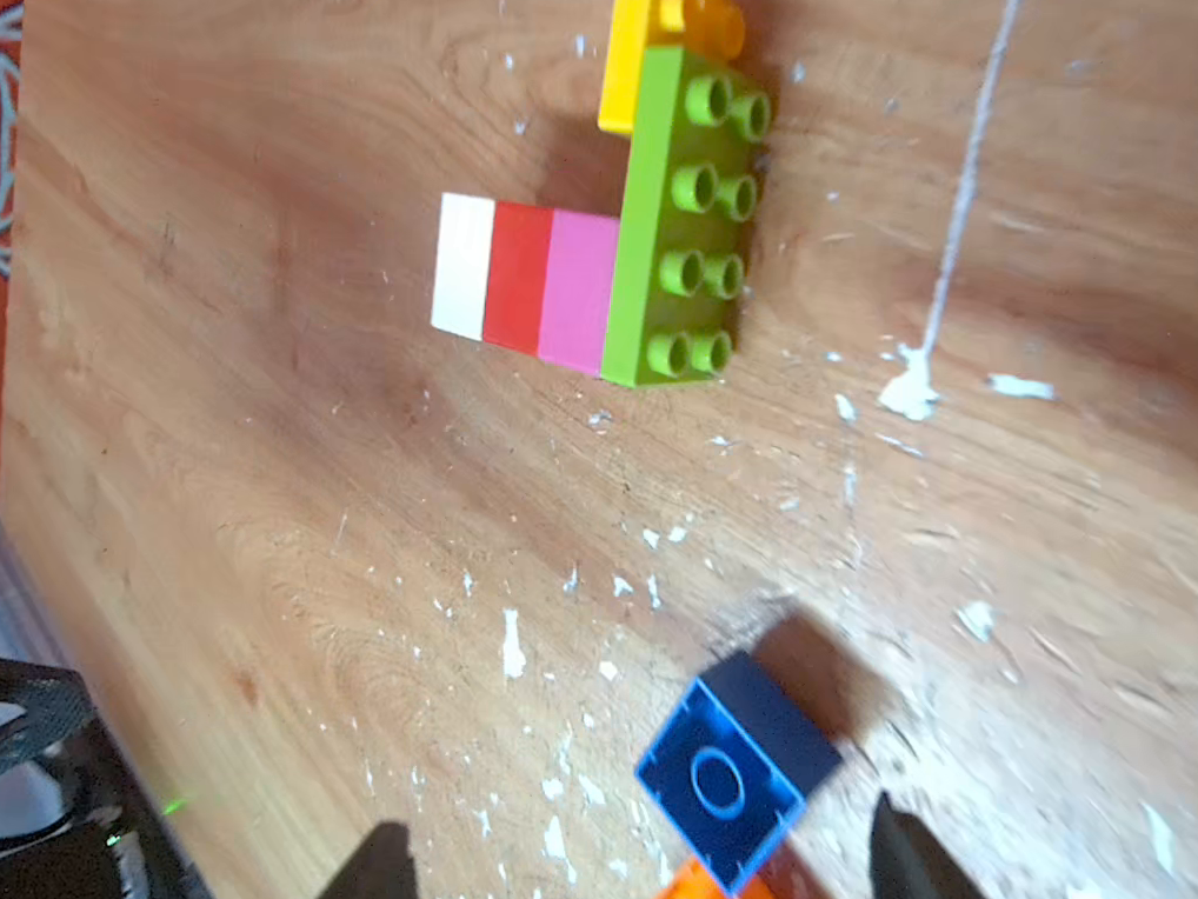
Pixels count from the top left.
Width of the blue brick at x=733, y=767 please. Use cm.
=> My estimate is 3.7cm.
